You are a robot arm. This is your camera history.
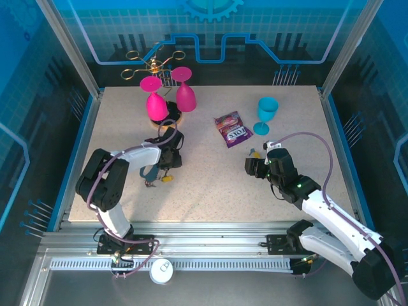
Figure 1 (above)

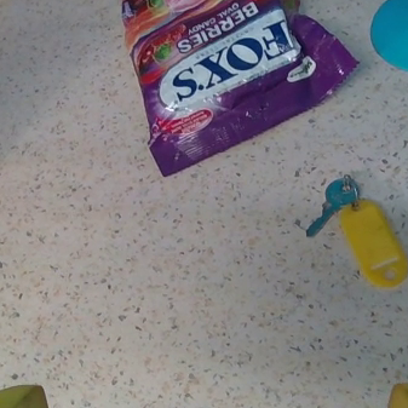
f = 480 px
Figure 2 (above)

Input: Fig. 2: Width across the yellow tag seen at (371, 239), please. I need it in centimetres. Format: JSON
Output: {"estimate_cm": 2}
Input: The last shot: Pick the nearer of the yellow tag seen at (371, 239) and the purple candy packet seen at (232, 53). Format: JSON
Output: {"estimate": "yellow tag"}
